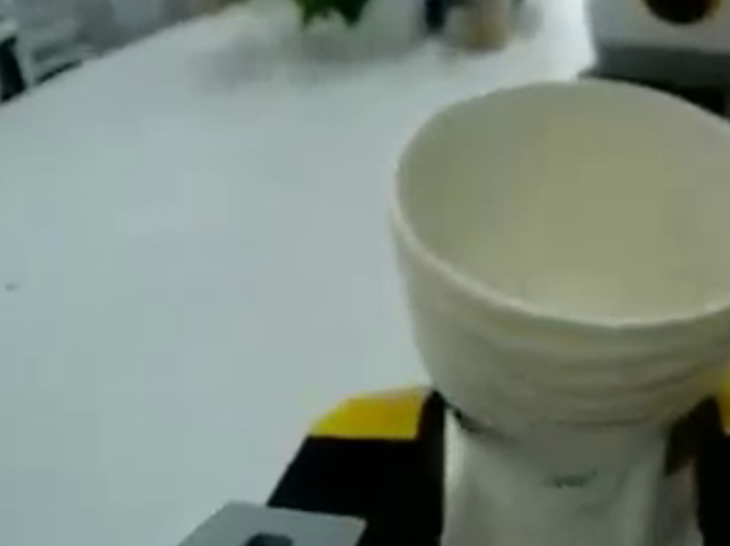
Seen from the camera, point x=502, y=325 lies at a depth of 7 cm.
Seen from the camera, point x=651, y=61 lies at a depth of 15 cm.
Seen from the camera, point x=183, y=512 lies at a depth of 20 cm.
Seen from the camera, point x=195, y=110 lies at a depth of 56 cm.
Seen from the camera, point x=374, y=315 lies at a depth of 27 cm.
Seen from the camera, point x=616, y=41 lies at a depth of 15 cm.
